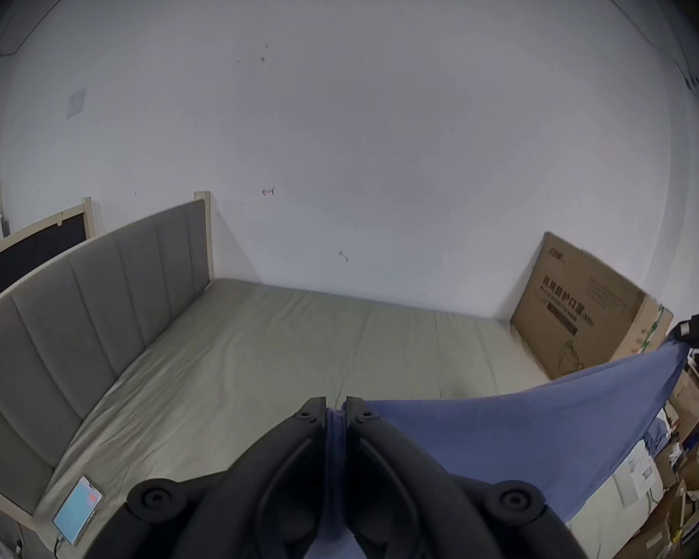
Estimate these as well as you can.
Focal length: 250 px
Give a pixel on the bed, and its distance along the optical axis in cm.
(281,348), 70.0 cm

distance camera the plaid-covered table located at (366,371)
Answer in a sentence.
I don't see the plaid-covered table anywhere in the frame.

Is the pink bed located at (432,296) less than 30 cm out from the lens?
No pink bed in view, so I can't say.

